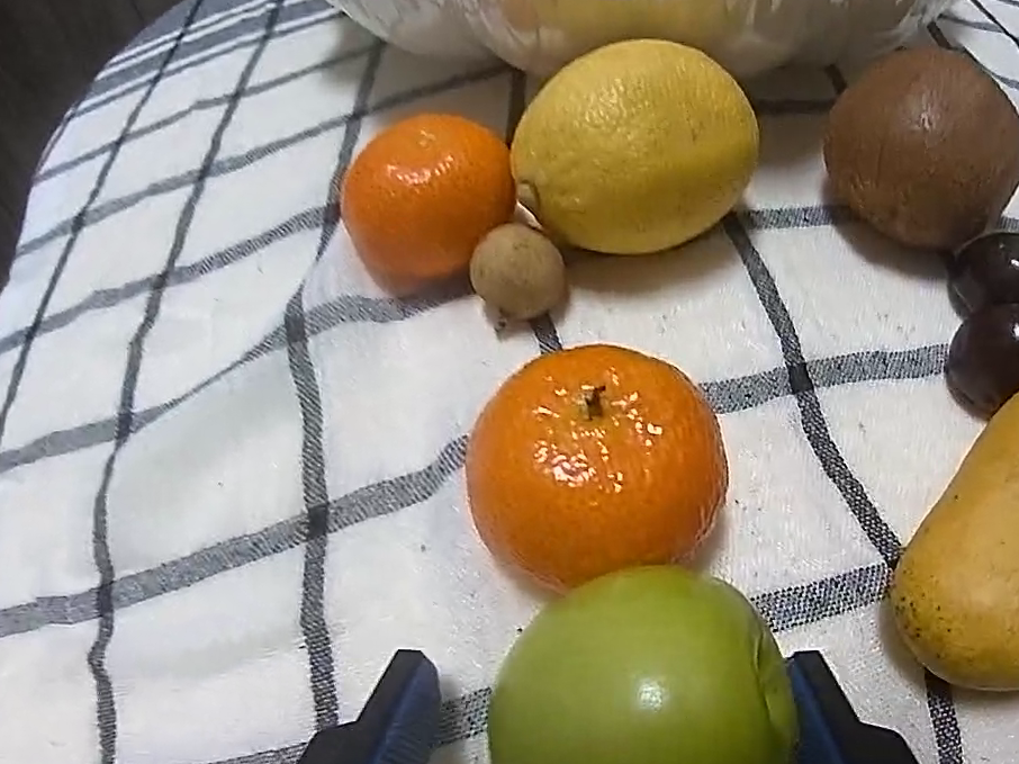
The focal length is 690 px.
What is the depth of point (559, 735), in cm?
8.7
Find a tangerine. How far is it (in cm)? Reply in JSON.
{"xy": [598, 464], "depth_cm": 11.1}
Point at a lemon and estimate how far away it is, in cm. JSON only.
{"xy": [638, 144], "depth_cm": 13.7}
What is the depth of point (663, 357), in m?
0.162
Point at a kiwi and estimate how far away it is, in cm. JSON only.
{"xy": [925, 144], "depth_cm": 14.4}
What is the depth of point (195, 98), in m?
0.230
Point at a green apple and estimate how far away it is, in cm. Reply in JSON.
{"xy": [641, 722], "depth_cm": 8.4}
